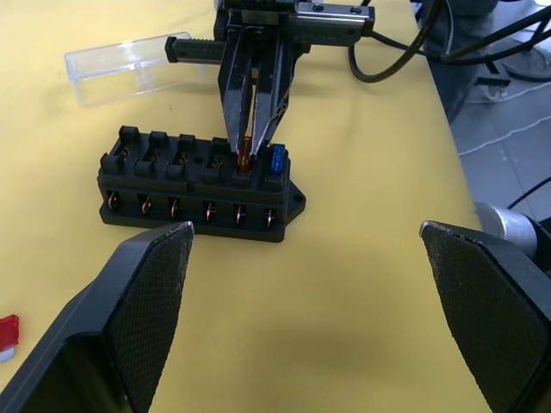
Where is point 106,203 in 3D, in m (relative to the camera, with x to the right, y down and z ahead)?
(-0.085, 0.000, 0.168)

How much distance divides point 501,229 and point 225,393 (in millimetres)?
344

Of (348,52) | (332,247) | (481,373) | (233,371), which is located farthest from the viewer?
(348,52)

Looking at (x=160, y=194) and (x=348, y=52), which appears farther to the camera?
(x=348, y=52)

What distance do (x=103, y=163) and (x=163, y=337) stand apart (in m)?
0.107

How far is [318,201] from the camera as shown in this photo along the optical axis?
0.193 m

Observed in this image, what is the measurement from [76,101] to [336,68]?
7.83 inches

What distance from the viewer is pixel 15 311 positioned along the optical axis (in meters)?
0.147

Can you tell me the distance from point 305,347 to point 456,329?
0.069 metres

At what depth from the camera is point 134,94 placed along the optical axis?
236 mm

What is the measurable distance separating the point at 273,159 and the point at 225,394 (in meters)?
0.099

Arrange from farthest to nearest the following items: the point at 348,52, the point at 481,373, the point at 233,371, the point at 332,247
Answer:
the point at 348,52 > the point at 332,247 > the point at 233,371 > the point at 481,373

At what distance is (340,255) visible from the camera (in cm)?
17.4

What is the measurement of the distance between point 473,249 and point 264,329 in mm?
92

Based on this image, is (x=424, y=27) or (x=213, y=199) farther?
(x=424, y=27)

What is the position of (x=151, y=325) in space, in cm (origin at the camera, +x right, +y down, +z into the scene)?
(-2.7, 2.6, 7.2)

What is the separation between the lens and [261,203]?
6.25 inches

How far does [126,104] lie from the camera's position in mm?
230

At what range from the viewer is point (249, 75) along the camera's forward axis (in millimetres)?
169

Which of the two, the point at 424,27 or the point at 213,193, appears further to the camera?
the point at 424,27

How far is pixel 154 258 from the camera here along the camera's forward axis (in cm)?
7.3

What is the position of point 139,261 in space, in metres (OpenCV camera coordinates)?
(-0.028, 0.012, 0.069)

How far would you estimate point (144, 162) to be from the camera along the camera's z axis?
6.13 inches
